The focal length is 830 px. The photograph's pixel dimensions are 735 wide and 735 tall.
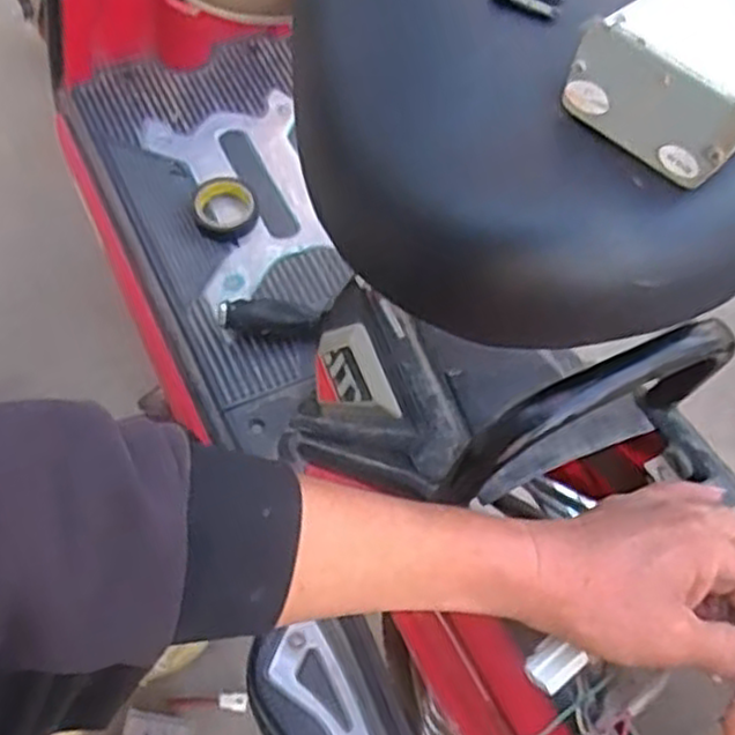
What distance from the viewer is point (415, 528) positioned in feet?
1.18

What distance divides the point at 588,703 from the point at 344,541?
0.485 ft

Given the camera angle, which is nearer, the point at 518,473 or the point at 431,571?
the point at 431,571

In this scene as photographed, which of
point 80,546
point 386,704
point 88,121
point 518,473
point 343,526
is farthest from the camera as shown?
point 88,121

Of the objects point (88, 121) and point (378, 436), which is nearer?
point (378, 436)

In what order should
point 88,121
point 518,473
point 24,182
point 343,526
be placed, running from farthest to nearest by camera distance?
point 24,182
point 88,121
point 518,473
point 343,526

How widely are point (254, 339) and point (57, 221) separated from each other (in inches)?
27.30

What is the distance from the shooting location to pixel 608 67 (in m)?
0.32

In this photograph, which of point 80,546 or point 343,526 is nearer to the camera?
point 80,546

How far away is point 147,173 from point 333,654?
462 mm

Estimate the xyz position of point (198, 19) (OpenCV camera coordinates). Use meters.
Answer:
(-0.166, -0.341, 0.800)

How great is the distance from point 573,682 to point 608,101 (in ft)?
0.86

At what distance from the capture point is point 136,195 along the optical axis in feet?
2.52

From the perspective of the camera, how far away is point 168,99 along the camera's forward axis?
82.0cm

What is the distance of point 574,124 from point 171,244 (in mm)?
479

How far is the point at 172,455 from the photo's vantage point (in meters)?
0.32

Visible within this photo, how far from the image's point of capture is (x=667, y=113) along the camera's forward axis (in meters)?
0.31

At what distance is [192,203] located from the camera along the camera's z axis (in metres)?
0.76

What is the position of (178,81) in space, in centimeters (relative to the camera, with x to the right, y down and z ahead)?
(-19.2, -29.0, 82.9)

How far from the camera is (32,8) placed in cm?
103.8

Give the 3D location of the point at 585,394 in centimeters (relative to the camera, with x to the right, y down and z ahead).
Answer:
(9.9, 1.2, 38.4)

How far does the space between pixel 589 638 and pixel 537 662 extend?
1.39 inches

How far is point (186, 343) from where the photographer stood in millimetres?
706
